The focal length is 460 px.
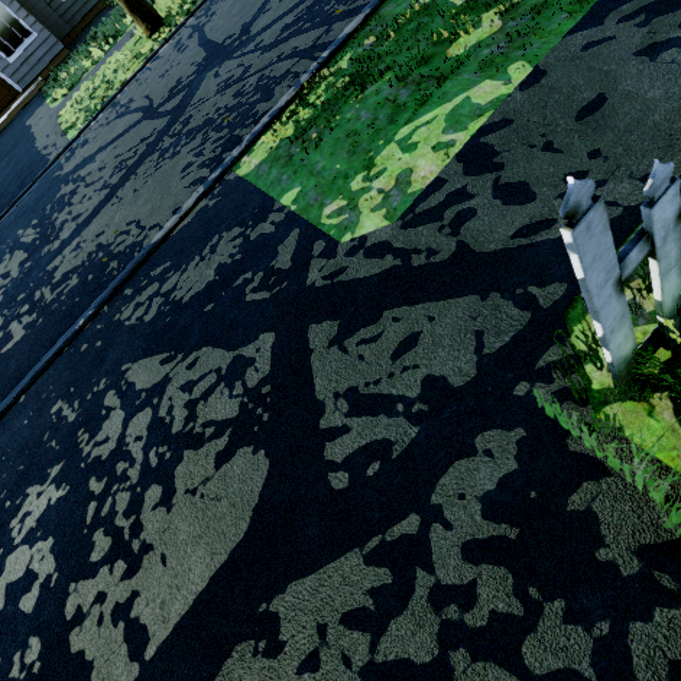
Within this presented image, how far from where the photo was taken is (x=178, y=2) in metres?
10.6

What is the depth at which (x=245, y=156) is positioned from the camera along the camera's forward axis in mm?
4880

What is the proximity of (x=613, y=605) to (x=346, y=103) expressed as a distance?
4.05 meters

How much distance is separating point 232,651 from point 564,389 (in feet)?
6.03

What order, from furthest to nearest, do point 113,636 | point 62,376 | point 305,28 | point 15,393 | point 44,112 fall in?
point 44,112
point 305,28
point 15,393
point 62,376
point 113,636

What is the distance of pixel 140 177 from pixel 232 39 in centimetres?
287

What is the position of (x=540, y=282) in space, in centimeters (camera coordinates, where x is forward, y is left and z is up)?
(211, -94, 28)

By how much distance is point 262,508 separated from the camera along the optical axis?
245cm

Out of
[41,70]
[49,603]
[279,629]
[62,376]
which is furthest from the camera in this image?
[41,70]

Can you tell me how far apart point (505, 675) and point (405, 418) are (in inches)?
39.0

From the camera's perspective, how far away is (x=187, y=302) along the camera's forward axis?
12.8 feet

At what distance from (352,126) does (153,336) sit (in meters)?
2.42

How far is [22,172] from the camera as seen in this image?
10.9 m

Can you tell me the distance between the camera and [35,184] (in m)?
9.99

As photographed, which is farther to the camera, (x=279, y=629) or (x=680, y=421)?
(x=279, y=629)

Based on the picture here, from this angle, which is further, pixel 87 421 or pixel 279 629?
pixel 87 421

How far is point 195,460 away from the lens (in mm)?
2893

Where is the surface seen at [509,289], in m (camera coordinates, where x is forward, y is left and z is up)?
(2.18, -0.82, 0.25)

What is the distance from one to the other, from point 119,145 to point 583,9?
7.33 meters

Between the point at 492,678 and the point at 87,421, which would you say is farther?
the point at 87,421

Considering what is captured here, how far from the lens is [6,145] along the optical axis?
543 inches

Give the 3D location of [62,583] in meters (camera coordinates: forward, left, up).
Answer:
(3.07, 1.70, -1.48)

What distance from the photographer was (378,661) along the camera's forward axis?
5.90ft
